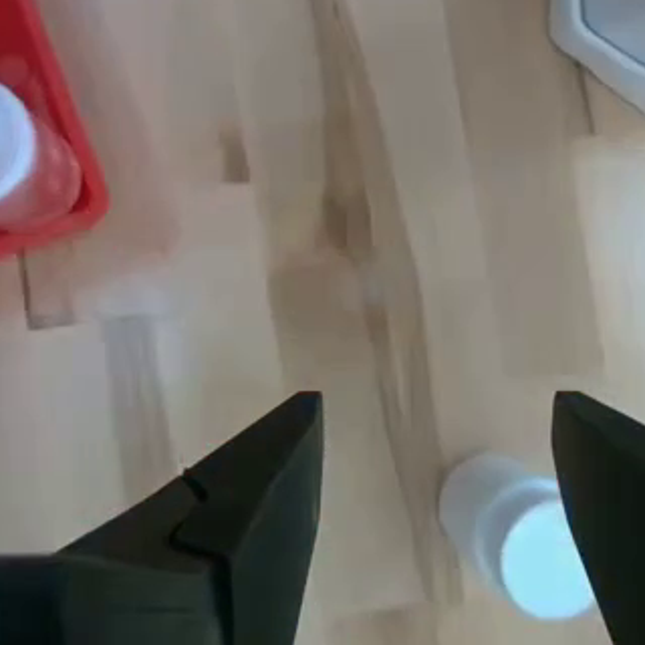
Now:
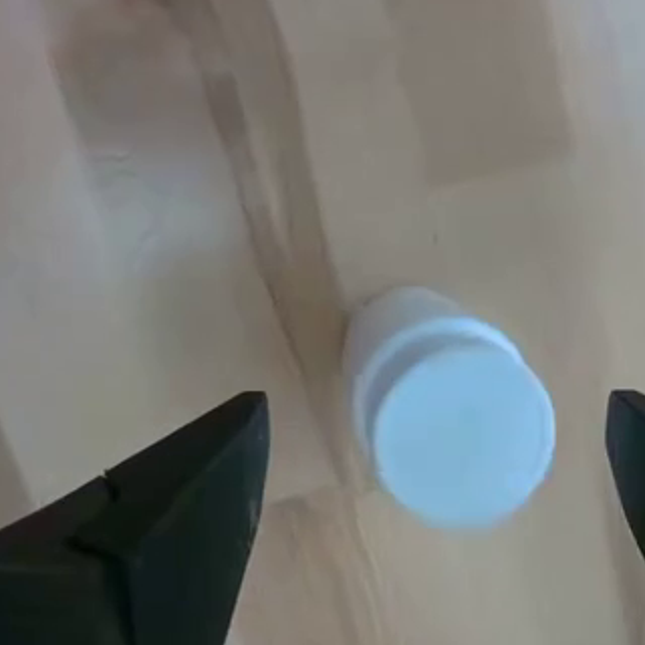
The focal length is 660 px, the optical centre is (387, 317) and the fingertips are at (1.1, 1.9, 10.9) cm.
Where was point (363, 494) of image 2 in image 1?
[446, 609]
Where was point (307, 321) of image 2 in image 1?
[415, 474]
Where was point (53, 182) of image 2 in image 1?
[255, 362]
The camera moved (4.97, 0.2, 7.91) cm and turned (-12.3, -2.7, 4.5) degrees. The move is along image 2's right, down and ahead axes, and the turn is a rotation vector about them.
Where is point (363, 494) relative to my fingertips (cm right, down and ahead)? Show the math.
Same point in image 1: (446, 609)
Lens distortion: small
Without the rotation = (446, 609) rotated by (12.3, 2.7, -4.5) degrees = (489, 447)
Shift in x = 489 - 363 = 126 px
Pixels from centre = 489 - 387 = 102 px
Depth = (focal length * move right - pixels from centre * move ahead) / shift = (660 * 4.97 - 102 * 7.91) / 126 = (3280.2 - 806.82) / 126 = 2473.38 / 126 = 19.6 cm
Right of the camera = (x - centre x) * depth / focal length = (363 - 387) * 19.6 / 660 = -0.7 cm
Down from the camera = (y - centre y) * depth / focal length = (494 - 317) * 19.6 / 660 = 5.3 cm
Offset = (right, down, depth) - fingertips = (-0.7, 5.3, 19.6) - (1.1, 1.9, 10.9) = (-1.8, 3.4, 8.7) cm
Between the fingers? no
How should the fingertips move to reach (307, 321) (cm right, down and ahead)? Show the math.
Same point in image 1: (415, 474)
Lens distortion: small
Without the rotation = (415, 474) rotated by (12.3, 2.7, -4.5) degrees = (452, 326)
Shift in x = 452 - 307 = 145 px
Pixels from centre = 452 - 387 = 65 px
Depth = (focal length * move right - pixels from centre * move ahead) / shift = (660 * 4.97 - 65 * 7.91) / 145 = (3280.2 - 514.15) / 145 = 2766.05 / 145 = 19.1 cm
Right of the camera = (x - centre x) * depth / focal length = (307 - 387) * 19.1 / 660 = -2.3 cm
Down from the camera = (y - centre y) * depth / focal length = (321 - 317) * 19.1 / 660 = 0.1 cm
Offset = (right, down, depth) - fingertips = (-2.3, 0.1, 19.1) - (1.1, 1.9, 10.9) = (-3.4, -1.8, 8.2) cm
Between the fingers? no
